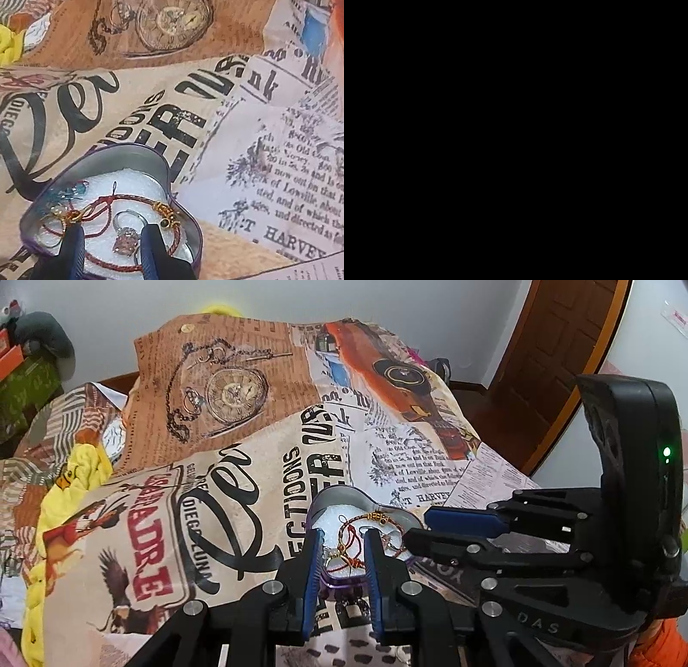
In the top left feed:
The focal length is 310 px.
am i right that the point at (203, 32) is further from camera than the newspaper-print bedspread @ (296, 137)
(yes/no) yes
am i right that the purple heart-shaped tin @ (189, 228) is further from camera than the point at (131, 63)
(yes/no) no
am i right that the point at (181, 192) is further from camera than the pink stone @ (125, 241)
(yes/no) yes
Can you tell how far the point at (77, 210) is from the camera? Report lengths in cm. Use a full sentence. Seen from the camera, the point at (77, 210) lies at a depth of 17.8 cm.
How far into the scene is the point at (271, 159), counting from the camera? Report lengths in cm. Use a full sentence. The distance from the camera to the point at (271, 159) is 23.9 cm.
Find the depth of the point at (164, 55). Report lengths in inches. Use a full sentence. The point at (164, 55) has a depth from the camera of 18.0 in.
